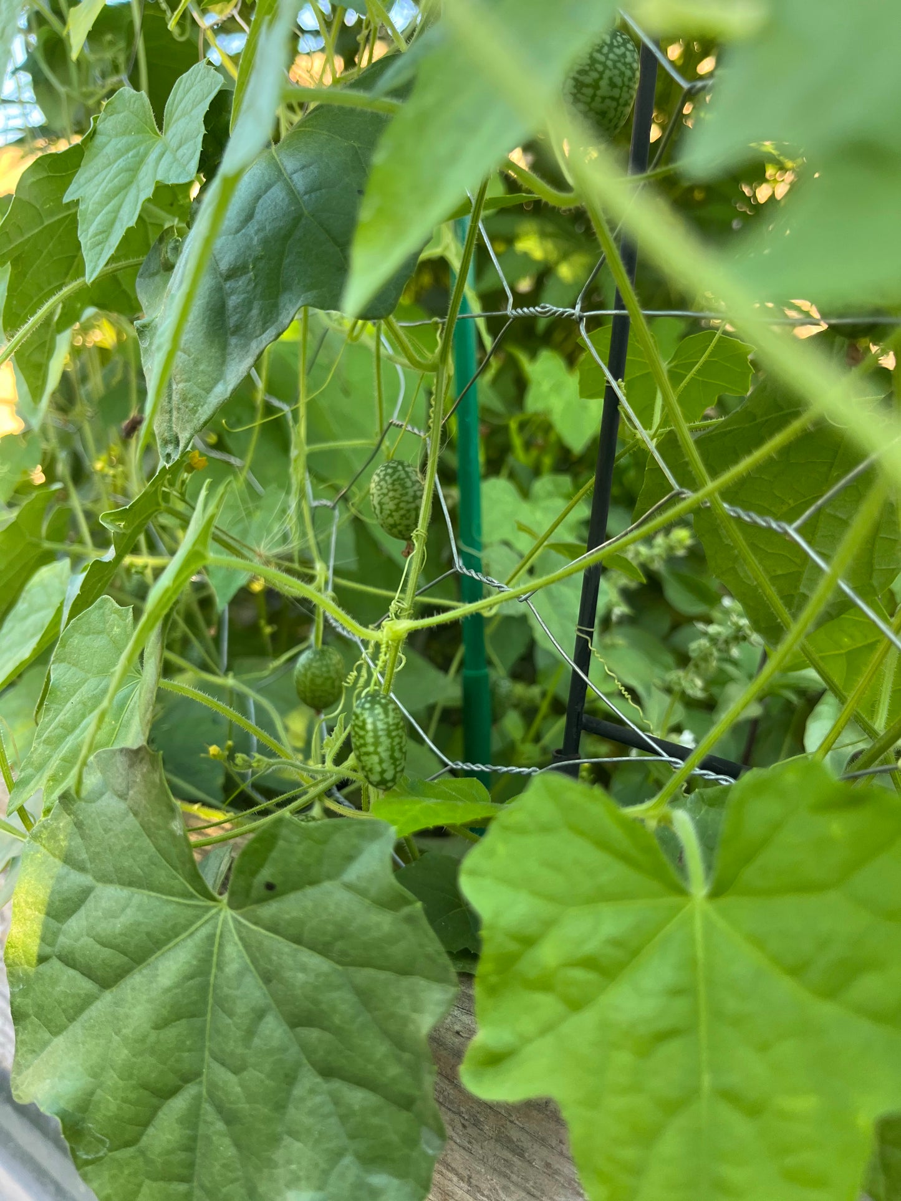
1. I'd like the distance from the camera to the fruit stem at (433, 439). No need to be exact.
The camera is 291mm from the fruit stem at (433, 439).
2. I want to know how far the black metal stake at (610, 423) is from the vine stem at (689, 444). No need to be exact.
~47mm
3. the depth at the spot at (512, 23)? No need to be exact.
Looks like 144mm.
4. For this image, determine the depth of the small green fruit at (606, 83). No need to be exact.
About 239mm from the camera.
